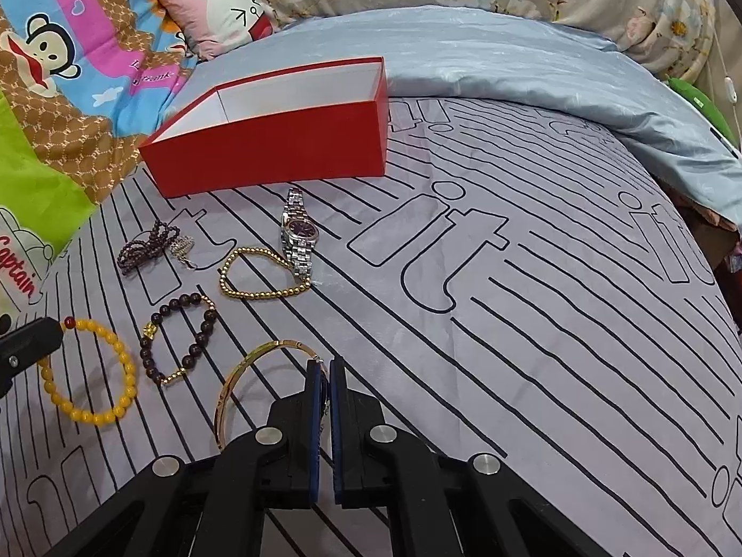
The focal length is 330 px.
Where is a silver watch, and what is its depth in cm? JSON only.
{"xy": [298, 232], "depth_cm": 22.1}
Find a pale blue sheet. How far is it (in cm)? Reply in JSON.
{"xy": [438, 51], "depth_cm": 42.7}
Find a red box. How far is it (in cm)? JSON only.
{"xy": [313, 121], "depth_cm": 22.6}
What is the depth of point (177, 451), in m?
0.15
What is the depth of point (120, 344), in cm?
18.9
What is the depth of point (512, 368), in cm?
14.1
